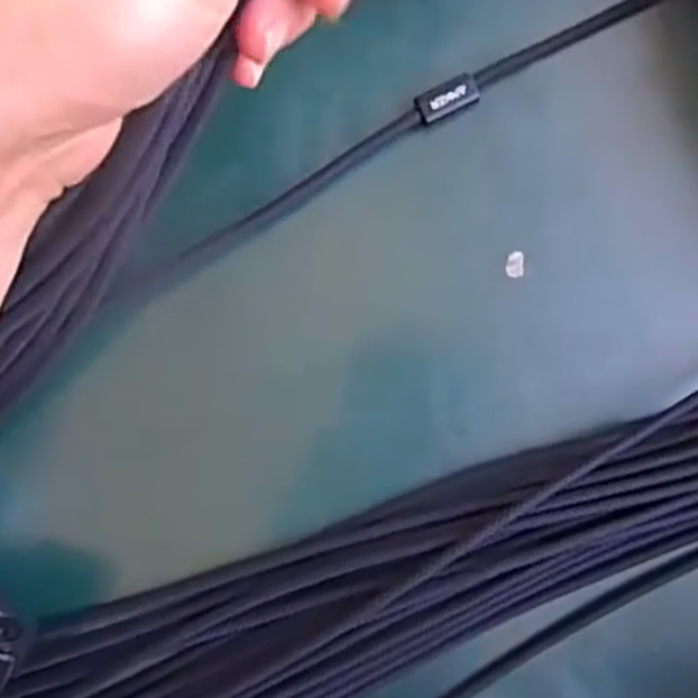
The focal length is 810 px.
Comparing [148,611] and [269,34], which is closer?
[269,34]

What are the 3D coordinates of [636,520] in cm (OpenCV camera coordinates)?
(9.4, 5.6, 25.3)

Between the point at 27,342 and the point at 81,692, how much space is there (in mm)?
111

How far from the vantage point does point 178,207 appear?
0.876 feet

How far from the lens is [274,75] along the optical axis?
26.8 centimetres

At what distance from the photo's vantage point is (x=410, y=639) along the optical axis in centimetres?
25.9

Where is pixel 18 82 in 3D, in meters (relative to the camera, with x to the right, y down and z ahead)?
(-0.061, -0.048, 0.168)

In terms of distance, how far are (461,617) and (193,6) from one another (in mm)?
188

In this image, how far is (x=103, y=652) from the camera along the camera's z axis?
0.852 ft

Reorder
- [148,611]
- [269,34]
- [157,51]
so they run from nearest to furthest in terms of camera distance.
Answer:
[157,51], [269,34], [148,611]

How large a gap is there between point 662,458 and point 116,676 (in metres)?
0.19

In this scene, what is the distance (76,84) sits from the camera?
0.17m

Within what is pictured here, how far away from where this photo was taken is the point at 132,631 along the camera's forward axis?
0.859 ft

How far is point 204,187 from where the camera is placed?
0.27m

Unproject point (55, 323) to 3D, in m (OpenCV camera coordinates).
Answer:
(-0.086, -0.006, 0.255)

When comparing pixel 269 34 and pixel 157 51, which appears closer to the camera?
pixel 157 51

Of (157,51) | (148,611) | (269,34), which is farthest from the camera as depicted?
(148,611)

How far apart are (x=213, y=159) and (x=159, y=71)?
88mm

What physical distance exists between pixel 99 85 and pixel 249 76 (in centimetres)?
6.0

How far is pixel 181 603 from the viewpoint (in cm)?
26.5

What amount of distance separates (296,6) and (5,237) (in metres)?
0.09

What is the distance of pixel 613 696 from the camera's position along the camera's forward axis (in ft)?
1.20
